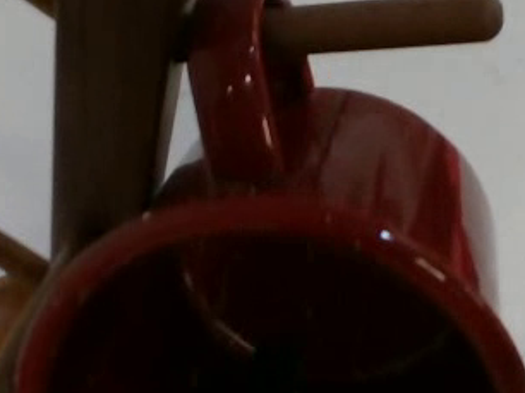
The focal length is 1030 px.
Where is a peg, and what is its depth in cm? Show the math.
Location: (380, 23)
Edges: (266, 33), (504, 14)
Span in pixels = sqrt((504 - 266)**2 + (33 - 14)**2) = 239 px
Real span ~ 4.3 cm
Depth = focal length * real span / span in pixels = 1030 * 4.3 / 239 = 18.5 cm
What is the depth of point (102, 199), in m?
0.221
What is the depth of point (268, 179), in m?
0.186
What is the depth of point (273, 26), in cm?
19.1
